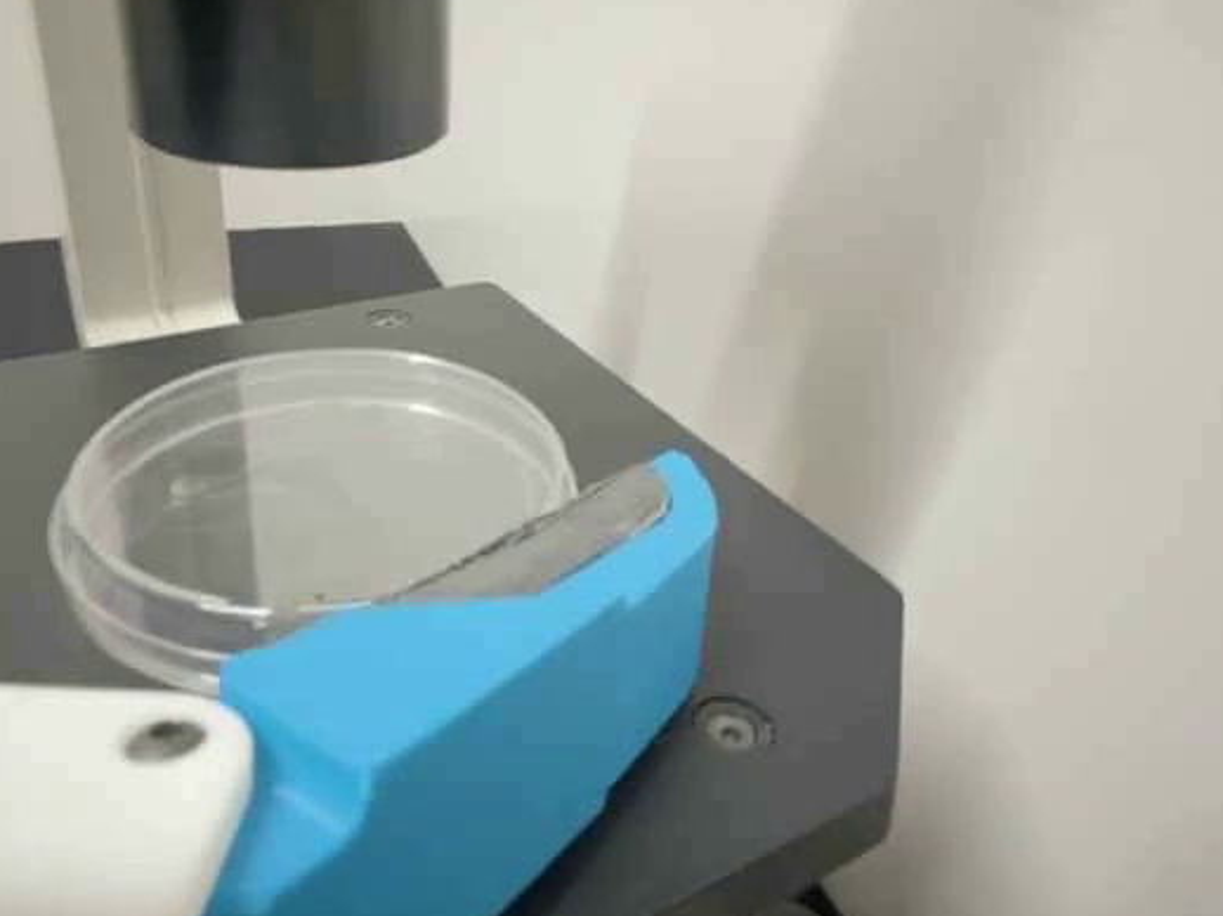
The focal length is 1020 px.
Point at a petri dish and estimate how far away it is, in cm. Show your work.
Position in the image: (308, 473)
Edges: (68, 600), (494, 379)
Size in pixels = sqrt((494 - 68)**2 + (600 - 379)**2) = 480 px
Actual size ~ 8.4 cm
Distance = focal length * actual size / size in pixels = 1020 * 8.4 / 480 = 17.9 cm
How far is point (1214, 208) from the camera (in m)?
0.260
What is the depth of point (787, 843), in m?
0.134
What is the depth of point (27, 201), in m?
0.807
